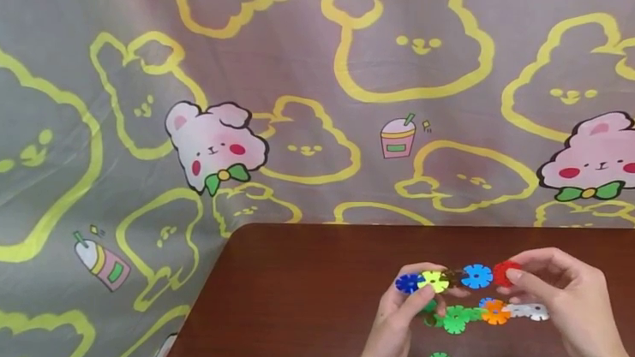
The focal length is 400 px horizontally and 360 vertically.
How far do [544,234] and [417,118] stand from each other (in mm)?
370

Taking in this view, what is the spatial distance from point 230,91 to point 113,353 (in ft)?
1.400

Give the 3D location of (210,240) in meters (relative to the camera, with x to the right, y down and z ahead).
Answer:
(-0.195, 0.129, 0.774)

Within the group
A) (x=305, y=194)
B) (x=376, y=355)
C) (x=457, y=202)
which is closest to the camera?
(x=376, y=355)

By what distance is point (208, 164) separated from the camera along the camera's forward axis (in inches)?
29.45

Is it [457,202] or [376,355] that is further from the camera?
[457,202]

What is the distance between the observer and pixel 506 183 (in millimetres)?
630

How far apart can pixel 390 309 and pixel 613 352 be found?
20.8cm

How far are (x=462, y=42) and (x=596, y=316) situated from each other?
35.9 cm

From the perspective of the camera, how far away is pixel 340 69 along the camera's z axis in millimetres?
544

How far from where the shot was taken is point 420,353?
0.558m

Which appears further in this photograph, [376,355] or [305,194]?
[305,194]

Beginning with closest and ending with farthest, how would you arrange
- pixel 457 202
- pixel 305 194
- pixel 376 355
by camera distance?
pixel 376 355 < pixel 457 202 < pixel 305 194

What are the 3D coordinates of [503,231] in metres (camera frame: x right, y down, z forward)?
(0.359, 0.113, 0.732)

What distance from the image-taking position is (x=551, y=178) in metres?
0.599

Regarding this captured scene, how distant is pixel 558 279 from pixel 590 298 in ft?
0.190

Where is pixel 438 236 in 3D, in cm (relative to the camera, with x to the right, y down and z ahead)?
(24.1, 12.8, 77.2)

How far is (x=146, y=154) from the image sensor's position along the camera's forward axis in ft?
1.906

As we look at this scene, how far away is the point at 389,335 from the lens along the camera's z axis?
383mm

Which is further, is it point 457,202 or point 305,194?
point 305,194

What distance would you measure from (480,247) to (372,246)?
0.706 feet

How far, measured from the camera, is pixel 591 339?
29.9 cm

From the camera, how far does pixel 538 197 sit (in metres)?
0.640
